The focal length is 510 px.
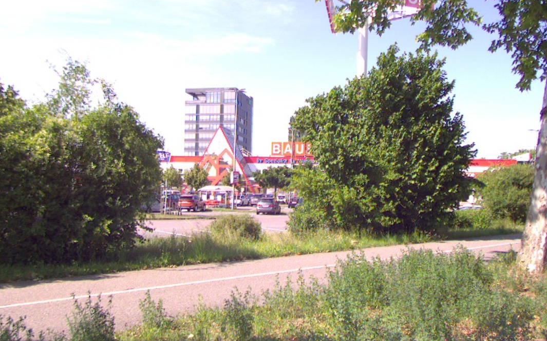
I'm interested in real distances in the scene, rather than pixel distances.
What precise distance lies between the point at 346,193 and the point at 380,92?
3845 millimetres

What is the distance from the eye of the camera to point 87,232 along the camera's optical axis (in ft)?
31.3

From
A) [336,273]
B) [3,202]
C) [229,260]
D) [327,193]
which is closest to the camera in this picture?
[336,273]

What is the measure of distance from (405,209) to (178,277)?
35.7 feet

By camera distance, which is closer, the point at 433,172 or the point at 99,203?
the point at 99,203

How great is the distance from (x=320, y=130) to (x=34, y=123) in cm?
1114

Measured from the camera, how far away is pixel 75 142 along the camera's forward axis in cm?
1007

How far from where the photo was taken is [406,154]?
58.2 ft

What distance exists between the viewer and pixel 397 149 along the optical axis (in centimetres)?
1744

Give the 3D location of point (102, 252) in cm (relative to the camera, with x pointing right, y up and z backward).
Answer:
(-368, -170, -1073)

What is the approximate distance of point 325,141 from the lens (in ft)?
55.0

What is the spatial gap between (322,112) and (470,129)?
521 cm

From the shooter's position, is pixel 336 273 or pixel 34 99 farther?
pixel 34 99

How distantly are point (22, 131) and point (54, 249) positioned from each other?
2.26 m

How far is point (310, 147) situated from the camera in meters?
18.2

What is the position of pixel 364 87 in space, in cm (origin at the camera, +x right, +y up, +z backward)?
(318, 279, -1814)

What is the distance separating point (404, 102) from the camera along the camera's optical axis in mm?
20073

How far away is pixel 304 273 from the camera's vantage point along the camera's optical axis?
30.5 feet

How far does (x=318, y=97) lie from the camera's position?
66.7 ft

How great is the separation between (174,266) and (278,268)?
2058mm

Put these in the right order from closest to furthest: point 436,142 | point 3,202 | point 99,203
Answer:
point 3,202 → point 99,203 → point 436,142

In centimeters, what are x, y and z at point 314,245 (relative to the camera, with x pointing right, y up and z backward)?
(107, -193, -1348)

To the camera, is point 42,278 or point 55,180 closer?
point 42,278
